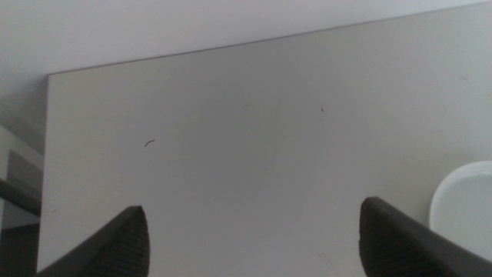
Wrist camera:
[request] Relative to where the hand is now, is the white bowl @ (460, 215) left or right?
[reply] right
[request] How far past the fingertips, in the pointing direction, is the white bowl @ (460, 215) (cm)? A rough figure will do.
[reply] 26 centimetres
